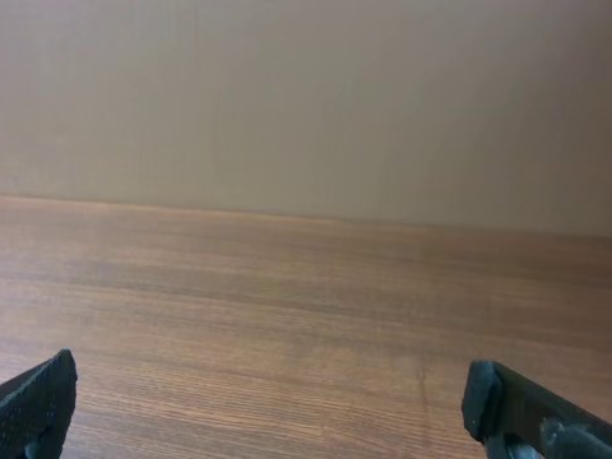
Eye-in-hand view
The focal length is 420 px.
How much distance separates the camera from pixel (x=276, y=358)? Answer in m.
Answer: 0.360
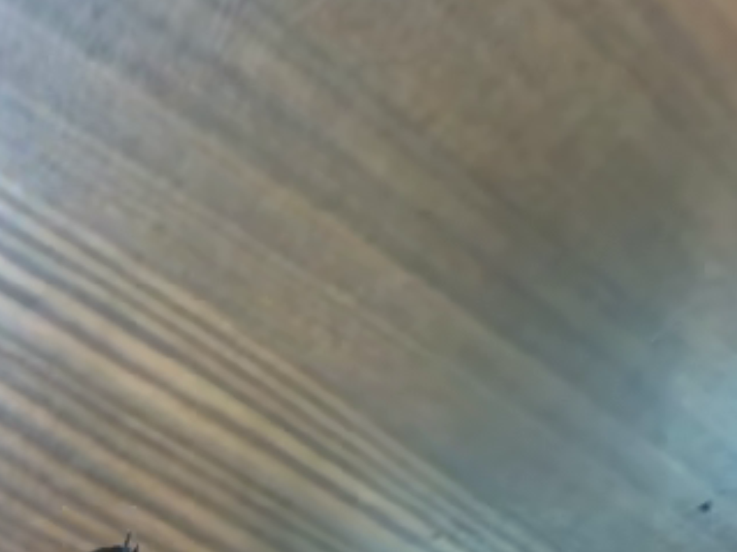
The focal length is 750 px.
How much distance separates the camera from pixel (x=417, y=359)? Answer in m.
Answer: 0.186
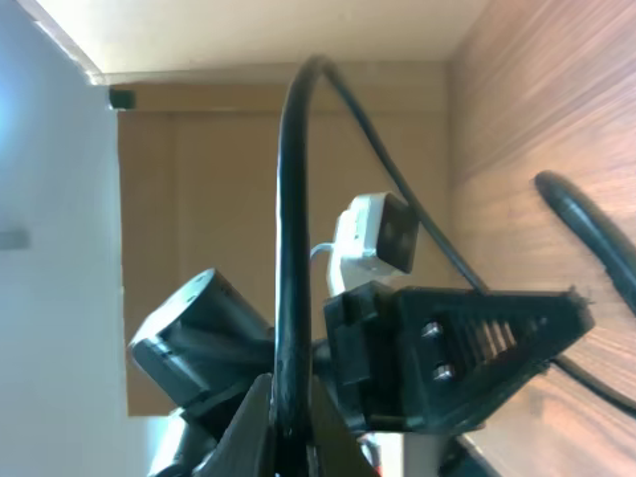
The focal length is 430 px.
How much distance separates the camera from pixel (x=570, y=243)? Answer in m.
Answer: 0.541
